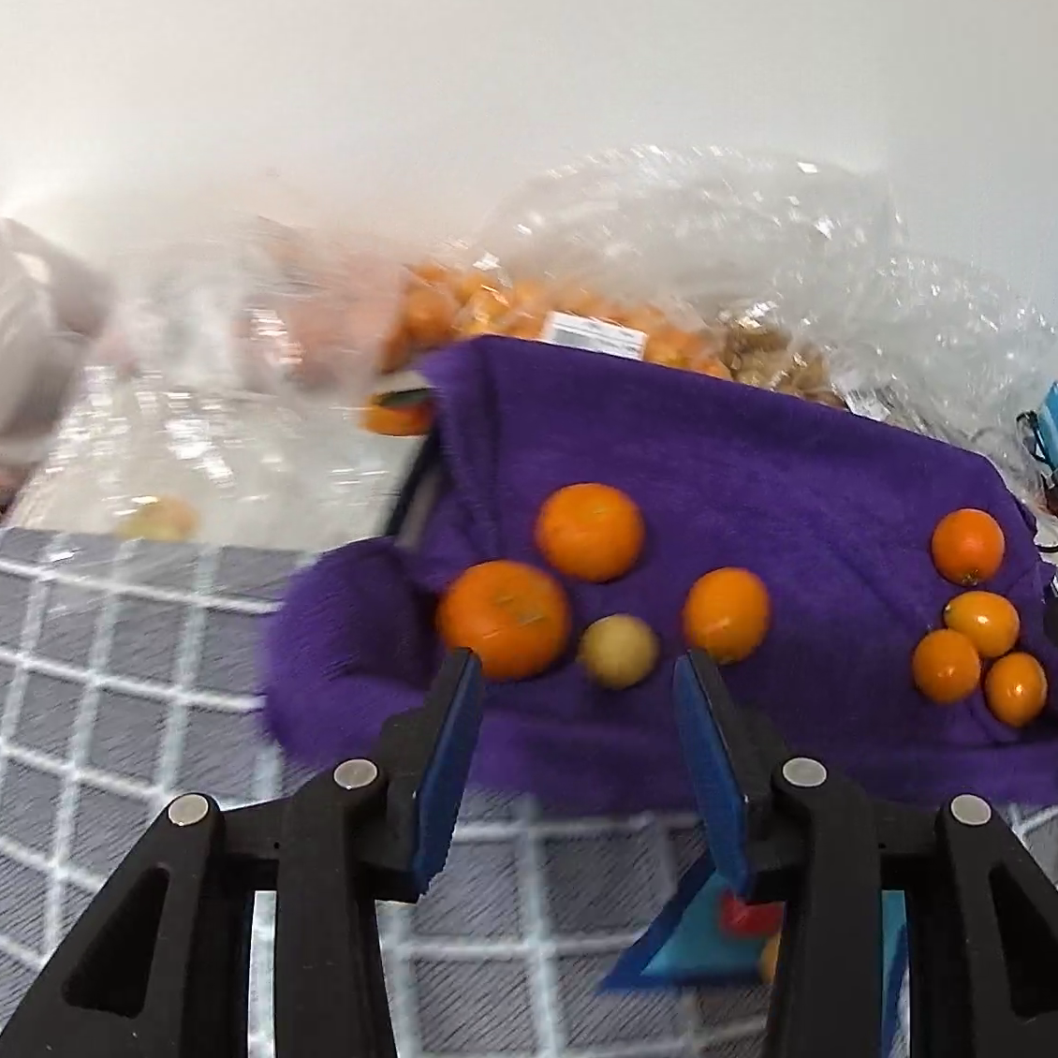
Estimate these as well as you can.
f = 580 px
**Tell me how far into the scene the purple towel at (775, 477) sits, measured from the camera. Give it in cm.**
29.4 centimetres

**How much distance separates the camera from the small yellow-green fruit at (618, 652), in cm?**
18.8 centimetres

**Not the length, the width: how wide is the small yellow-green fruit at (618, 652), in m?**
0.026 metres

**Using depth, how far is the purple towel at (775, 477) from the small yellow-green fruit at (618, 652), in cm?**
15.5 centimetres

